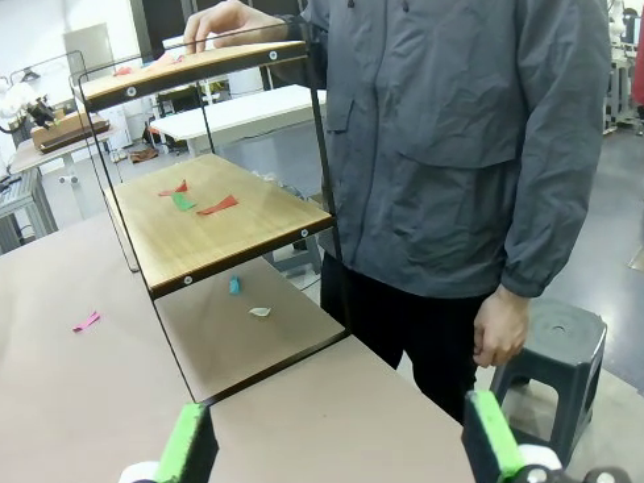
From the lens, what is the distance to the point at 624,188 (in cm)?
257.9

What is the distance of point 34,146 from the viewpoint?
2377 millimetres

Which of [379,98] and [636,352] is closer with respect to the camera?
[379,98]

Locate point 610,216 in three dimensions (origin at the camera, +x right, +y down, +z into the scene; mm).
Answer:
(1601, -162, 2299)

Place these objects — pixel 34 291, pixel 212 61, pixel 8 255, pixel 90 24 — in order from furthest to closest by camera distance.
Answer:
pixel 90 24 > pixel 8 255 > pixel 34 291 > pixel 212 61

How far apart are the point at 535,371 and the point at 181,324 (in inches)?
34.66

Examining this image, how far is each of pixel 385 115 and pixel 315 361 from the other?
311 millimetres

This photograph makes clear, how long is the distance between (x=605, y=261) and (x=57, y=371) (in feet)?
7.115

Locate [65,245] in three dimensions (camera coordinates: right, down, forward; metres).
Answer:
(-0.585, 0.002, 0.973)

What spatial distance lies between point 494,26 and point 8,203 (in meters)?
2.294

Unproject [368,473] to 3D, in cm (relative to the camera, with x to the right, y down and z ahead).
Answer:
(4.2, 20.8, 39.0)

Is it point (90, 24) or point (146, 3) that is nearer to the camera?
point (90, 24)

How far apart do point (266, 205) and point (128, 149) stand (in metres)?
6.086

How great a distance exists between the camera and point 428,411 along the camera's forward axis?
1.460 feet

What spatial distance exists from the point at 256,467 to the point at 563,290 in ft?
5.808

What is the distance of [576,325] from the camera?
3.633 feet

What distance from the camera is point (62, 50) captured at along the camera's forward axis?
5.064 meters

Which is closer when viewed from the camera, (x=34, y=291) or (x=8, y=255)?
(x=34, y=291)

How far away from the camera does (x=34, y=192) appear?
2187 millimetres

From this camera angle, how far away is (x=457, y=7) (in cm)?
46.2

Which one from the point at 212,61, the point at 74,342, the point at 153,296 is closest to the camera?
the point at 212,61

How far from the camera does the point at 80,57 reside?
5.069 m

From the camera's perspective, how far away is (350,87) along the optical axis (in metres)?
0.614
